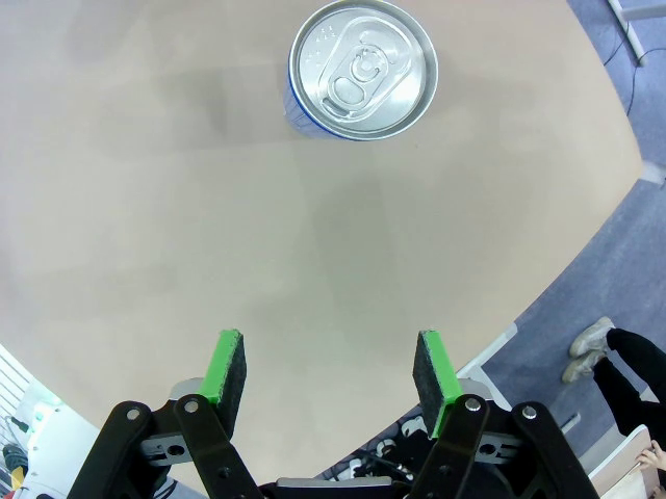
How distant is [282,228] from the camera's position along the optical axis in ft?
0.858

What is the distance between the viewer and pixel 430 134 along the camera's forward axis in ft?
0.841

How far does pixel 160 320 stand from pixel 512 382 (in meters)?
1.610

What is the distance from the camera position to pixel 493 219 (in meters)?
0.285

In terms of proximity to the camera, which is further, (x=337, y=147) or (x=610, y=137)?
(x=610, y=137)

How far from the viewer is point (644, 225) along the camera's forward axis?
4.533ft

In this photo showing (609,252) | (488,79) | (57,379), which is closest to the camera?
(488,79)

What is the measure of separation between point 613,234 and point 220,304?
1.723m

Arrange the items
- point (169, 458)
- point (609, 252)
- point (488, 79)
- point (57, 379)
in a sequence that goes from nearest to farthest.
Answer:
point (169, 458), point (488, 79), point (57, 379), point (609, 252)

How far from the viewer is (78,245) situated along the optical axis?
240mm

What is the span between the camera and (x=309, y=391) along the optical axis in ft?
1.012

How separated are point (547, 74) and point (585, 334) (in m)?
1.609

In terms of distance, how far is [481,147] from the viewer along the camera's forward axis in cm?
26.5

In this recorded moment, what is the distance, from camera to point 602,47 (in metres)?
1.087

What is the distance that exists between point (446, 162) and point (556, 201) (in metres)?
0.117

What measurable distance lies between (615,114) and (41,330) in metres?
0.568

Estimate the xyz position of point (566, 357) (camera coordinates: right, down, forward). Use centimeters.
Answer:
(110.3, 47.6, 151.1)

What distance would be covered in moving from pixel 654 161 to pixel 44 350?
213.5cm

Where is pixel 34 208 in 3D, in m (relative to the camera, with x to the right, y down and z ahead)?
(-0.234, -0.038, 0.224)

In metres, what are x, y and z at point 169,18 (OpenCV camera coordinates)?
(-0.113, -0.164, 0.202)

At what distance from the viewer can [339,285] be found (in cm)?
28.2

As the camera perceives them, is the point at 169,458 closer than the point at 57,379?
Yes

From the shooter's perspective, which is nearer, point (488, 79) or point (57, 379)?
point (488, 79)
